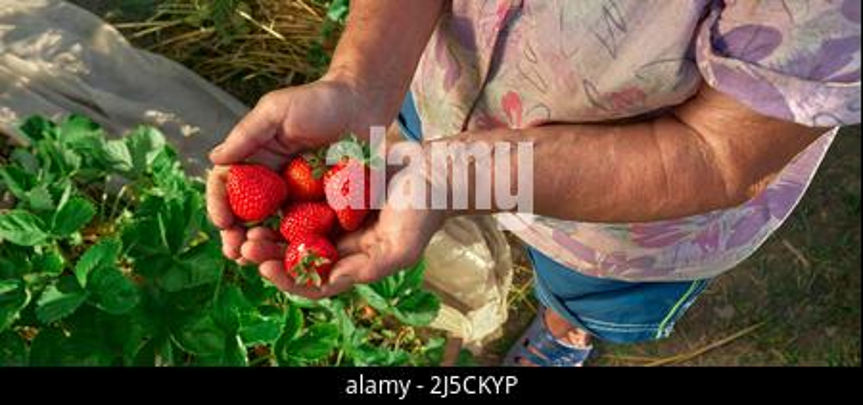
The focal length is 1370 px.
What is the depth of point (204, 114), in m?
1.176
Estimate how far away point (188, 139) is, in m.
1.141
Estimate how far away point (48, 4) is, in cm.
117.0
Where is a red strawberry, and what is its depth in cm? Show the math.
Location: (348, 192)
Edges: (346, 158), (349, 231)
Apparent size = √((349 − 346)² + (231 − 158)²) = 73 px
True size ≈ 4.2 cm
Distance = focal length × true size ÷ apparent size = 1370 × 4.2 ÷ 73 = 78.8 cm
